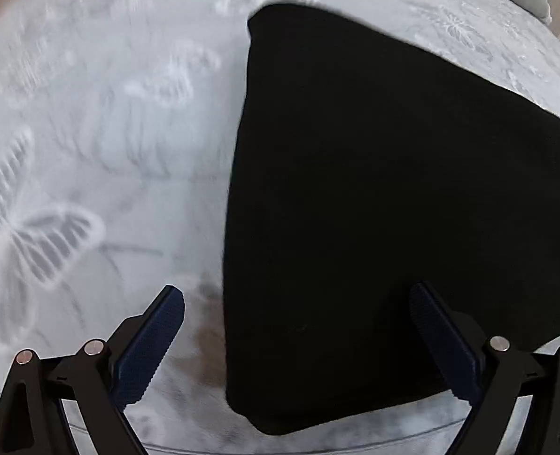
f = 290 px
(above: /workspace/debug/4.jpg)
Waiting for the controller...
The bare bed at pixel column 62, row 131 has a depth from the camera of 165 mm.
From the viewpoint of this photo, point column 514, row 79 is 254 mm away.
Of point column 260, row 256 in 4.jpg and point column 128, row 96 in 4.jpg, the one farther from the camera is point column 128, row 96 in 4.jpg.
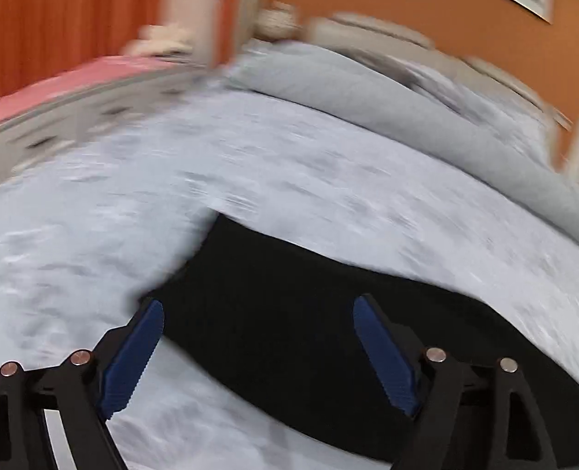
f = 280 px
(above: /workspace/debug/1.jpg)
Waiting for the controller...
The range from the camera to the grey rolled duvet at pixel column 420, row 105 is 826 mm.
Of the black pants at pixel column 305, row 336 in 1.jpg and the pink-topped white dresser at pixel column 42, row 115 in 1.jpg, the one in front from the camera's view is the black pants.
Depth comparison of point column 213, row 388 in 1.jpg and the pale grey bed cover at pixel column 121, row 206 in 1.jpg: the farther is the pale grey bed cover at pixel column 121, row 206 in 1.jpg.
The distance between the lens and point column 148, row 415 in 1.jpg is 176 mm.
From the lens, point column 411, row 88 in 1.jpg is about 1092 mm away.
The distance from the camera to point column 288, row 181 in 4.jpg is 132 mm.
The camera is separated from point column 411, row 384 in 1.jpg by 68 mm.
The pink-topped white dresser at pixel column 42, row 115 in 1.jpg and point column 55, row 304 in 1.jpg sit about 1217 mm from each other.
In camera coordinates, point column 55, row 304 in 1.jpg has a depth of 218 mm.
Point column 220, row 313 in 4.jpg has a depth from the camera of 134 mm.
